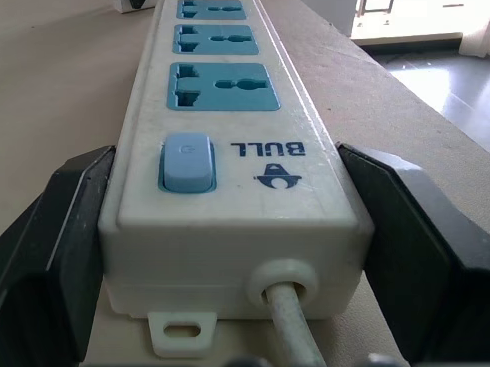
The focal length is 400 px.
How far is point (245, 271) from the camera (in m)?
0.084
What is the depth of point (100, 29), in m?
0.288
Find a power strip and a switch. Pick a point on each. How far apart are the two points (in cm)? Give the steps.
Power strip: pixel (232, 199), depth ≈ 8.4 cm
Switch: pixel (188, 163), depth ≈ 8.8 cm
Difference across the image ≈ 1.2 cm
Depth difference = 8.8 - 8.4 = 0.4 cm
Total distance = sqrt(difference across the image^2 + depth difference^2) = sqrt(1.2^2 + 0.4^2) = 1.3 cm
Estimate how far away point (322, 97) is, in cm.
19.1
